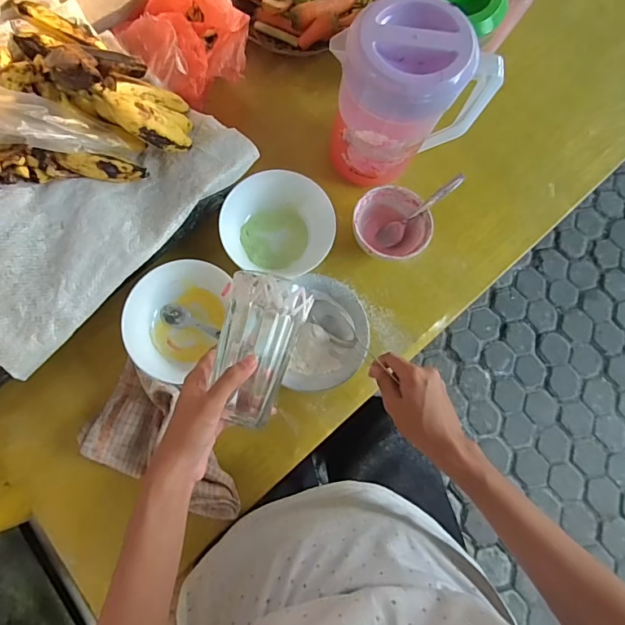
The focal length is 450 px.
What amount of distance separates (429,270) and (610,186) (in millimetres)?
1257

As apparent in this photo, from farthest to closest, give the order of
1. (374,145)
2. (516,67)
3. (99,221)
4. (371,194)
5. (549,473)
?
(549,473)
(516,67)
(371,194)
(374,145)
(99,221)

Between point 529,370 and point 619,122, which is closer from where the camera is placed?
point 619,122

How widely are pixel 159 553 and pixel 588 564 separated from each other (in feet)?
1.078

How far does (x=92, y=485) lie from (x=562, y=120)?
815 mm

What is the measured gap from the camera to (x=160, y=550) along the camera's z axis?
1.162 feet

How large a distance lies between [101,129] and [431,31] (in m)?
0.346

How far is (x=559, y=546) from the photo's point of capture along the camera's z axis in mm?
408

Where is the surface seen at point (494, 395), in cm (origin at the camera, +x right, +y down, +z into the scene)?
(50.9, 22.3, 139.2)

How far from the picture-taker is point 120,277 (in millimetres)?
446

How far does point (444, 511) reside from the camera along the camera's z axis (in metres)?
0.649

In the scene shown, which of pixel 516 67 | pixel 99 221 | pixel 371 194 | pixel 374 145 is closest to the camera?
pixel 99 221

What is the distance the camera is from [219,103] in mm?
662

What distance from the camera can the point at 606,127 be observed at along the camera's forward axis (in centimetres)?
68.0

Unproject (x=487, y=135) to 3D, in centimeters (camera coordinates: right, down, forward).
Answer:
(25.3, -26.4, 66.1)

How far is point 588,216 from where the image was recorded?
4.919 feet

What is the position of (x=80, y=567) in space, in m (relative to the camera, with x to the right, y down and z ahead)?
(-0.265, 0.282, 0.524)

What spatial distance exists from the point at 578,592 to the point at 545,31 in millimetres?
730

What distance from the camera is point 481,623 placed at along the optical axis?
1.028 feet

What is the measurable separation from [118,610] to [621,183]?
1.772m

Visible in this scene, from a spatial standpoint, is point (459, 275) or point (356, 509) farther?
point (459, 275)

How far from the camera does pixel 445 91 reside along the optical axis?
0.446 meters

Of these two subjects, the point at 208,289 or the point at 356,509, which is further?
the point at 208,289
